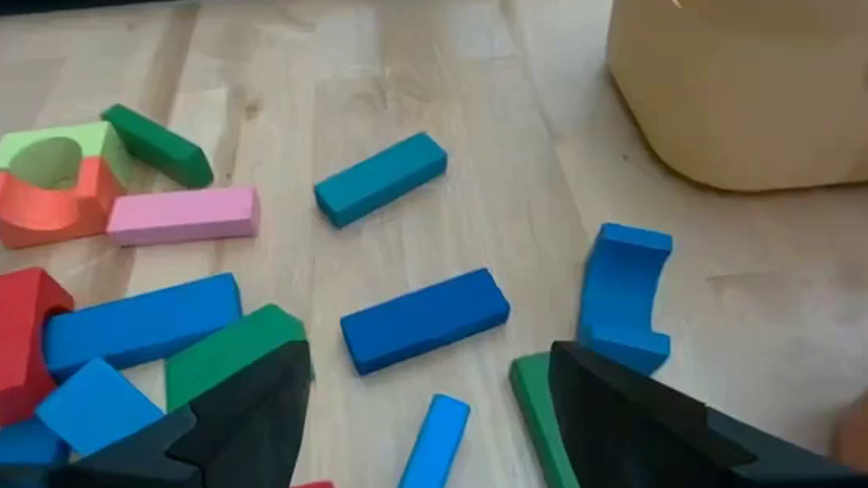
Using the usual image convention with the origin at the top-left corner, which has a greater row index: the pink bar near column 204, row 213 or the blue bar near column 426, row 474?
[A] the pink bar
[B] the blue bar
B
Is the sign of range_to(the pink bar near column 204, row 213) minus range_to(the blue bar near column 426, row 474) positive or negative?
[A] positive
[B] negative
A
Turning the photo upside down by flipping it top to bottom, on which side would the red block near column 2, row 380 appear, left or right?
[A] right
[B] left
B
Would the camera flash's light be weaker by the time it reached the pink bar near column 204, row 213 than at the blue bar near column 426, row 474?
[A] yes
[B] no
A
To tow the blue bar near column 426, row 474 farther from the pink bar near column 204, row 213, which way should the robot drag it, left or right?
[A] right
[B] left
A
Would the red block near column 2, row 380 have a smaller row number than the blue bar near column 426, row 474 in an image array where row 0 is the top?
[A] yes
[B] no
A
